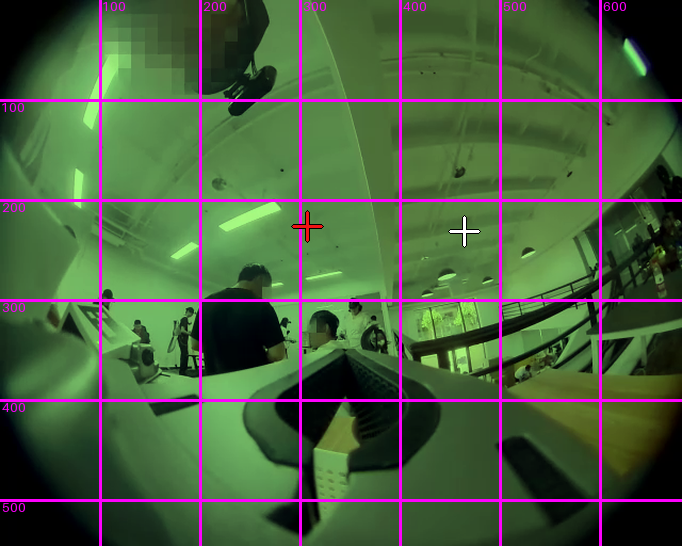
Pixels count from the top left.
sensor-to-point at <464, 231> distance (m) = 4.46
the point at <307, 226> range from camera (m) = 3.93
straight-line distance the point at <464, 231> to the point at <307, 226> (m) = 4.83
